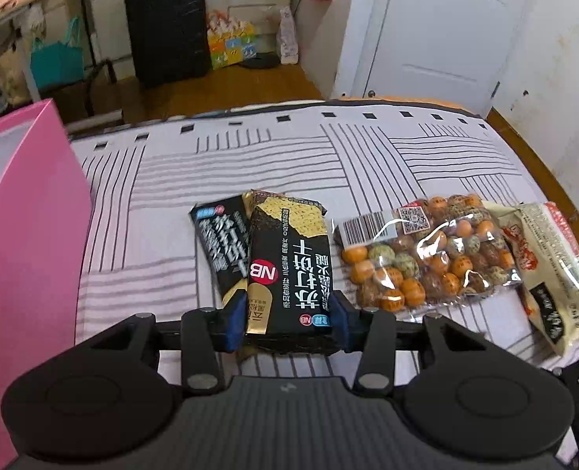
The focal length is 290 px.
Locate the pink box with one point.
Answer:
(20,261)

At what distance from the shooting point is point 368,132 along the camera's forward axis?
1.034 ft

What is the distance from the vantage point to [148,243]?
209 millimetres

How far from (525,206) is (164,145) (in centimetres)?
36.7

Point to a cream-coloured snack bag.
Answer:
[549, 269]

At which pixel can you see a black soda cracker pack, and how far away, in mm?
[289,269], 157 mm

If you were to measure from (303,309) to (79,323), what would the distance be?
164 mm

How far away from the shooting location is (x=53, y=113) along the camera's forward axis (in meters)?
0.152

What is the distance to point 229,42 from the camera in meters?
1.227

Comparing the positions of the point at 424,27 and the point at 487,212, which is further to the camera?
the point at 424,27

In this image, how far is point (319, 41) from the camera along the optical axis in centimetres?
110.6

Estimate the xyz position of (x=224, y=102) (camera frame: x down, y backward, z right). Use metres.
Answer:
(-0.556, -1.117, -0.274)

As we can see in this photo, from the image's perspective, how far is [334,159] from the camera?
0.909 ft

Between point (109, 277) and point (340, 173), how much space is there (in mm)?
218

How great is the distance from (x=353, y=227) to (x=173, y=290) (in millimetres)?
138

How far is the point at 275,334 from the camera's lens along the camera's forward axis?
0.138 m

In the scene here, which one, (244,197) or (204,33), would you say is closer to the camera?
(244,197)

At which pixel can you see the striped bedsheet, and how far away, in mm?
(283, 163), 271 mm

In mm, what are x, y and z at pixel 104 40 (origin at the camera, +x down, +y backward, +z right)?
(-963, -987, -915)

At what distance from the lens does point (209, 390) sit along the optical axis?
0.189 ft

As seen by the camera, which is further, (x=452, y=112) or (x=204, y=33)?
(x=204, y=33)
